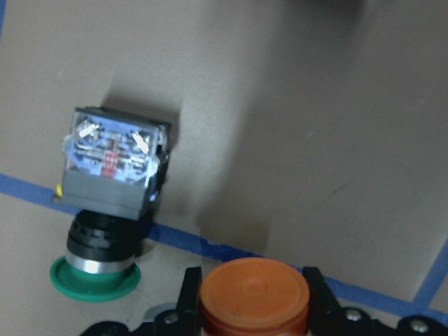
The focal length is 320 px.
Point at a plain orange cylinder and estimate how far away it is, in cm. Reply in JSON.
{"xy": [253, 297], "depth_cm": 12.4}
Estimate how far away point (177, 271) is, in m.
0.174
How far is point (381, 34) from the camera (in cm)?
14.3
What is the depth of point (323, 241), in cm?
16.9
